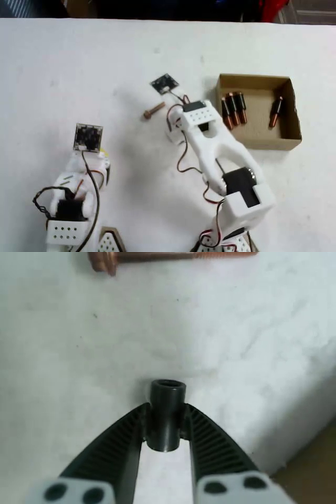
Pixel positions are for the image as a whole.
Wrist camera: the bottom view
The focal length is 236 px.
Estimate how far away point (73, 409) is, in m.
0.146
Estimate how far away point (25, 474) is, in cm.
15.6
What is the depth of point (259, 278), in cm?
13.0
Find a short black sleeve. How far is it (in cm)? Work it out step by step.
Position in the image: (167, 420)
Endpoints: (159, 450), (171, 379)
Size in the image = √((171 − 159)² + (450 − 379)²) = 72 px
Actual size ≈ 3.9 cm
Depth = focal length × actual size / size in the image = 236 × 3.9 / 72 = 12.8 cm
